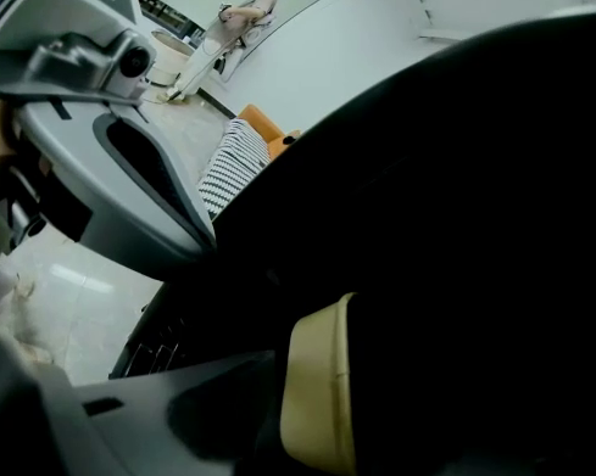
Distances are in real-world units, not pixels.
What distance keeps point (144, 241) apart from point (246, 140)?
1.619m

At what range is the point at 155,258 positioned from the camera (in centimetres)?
7.3

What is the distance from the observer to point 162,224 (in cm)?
7.4

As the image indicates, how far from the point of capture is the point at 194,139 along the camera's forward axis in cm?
156.3

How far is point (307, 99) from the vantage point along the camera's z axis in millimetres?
1671

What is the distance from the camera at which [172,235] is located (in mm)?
76

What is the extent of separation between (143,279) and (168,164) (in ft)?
3.093

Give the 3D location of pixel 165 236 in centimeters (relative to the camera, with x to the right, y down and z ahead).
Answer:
(-5.9, -0.2, 7.2)

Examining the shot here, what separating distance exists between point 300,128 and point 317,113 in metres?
0.227

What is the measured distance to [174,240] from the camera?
76 millimetres

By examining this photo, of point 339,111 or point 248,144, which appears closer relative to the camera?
point 339,111

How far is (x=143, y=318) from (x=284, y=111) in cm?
208.0

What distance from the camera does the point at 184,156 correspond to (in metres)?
1.357

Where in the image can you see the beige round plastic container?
(323, 384)

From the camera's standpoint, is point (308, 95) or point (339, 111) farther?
point (308, 95)

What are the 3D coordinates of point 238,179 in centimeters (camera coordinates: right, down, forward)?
(-36.2, -35.9, 108.3)

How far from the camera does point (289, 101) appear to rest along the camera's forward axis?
170.4cm
